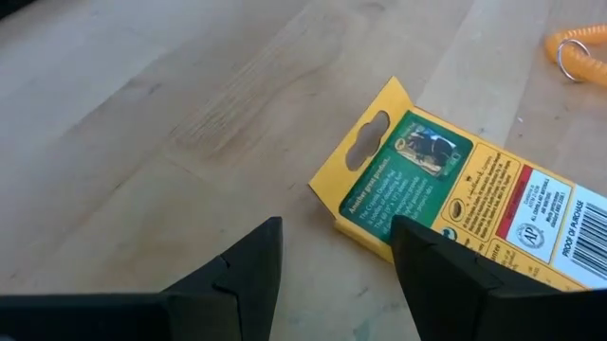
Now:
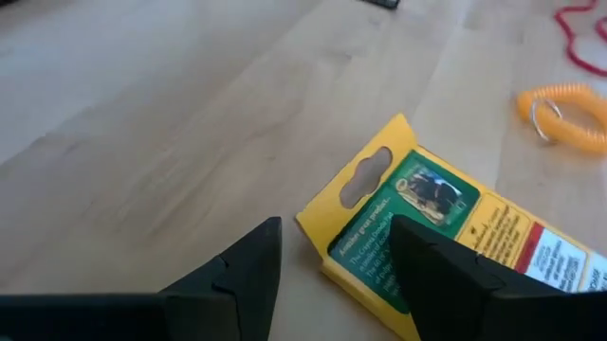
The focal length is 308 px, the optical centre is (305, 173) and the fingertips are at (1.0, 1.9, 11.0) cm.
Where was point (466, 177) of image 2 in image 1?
[459, 131]
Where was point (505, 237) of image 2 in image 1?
[497, 181]
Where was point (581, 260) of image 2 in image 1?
[566, 193]
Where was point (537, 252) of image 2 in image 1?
[527, 191]
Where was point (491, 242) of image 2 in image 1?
[485, 187]
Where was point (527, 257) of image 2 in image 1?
[518, 196]
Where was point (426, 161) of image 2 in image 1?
[421, 120]
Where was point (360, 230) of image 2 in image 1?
[366, 188]
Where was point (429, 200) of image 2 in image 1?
[426, 155]
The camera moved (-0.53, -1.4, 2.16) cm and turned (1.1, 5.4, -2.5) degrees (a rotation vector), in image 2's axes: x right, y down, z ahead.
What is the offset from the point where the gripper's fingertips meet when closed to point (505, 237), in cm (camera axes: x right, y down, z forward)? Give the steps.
Match in image 1: (497, 181)
Lens distortion: small
Without the rotation = (497, 181) rotated by (-1.1, -5.4, 2.5) degrees = (458, 194)
Parallax in x = 458 - 505 = -47 px
Pixels from centre = 458 - 305 = 153 px
Depth = (focal length · move right - pixels from centre · move ahead) / parallax = (308 · (-0.53) - 153 · 2.16) / (-47) = (-163.24 - 330.48) / (-47) = -493.72 / (-47) = 10.5 cm
Right of the camera = (x - centre x) · depth / focal length = (505 - 305) · 10.5 / 308 = 6.8 cm
Down from the camera = (y - centre y) · depth / focal length = (237 - 173) · 10.5 / 308 = 2.2 cm
From the fingertips = (right, down, depth) - fingertips = (6.8, 2.2, 10.5) - (1.0, 1.9, 11.0) = (5.8, 0.3, -0.5) cm
Between the fingers? no
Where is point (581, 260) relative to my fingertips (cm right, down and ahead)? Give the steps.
Match in image 1: (566, 193)
Lens distortion: small
Without the rotation = (566, 193) rotated by (-1.1, -5.4, 2.5) degrees = (519, 207)
Parallax in x = 519 - 581 = -62 px
Pixels from centre = 519 - 305 = 214 px
Depth = (focal length · move right - pixels from centre · move ahead) / parallax = (308 · (-0.53) - 214 · 2.16) / (-62) = (-163.24 - 462.24) / (-62) = -625.48 / (-62) = 10.1 cm
Right of the camera ≈ 9.2 cm
Down from the camera ≈ 2.9 cm
From the fingertips = (right, down, depth) - fingertips = (9.2, 2.9, 10.1) - (1.0, 1.9, 11.0) = (8.2, 1.0, -0.9) cm
Between the fingers? no
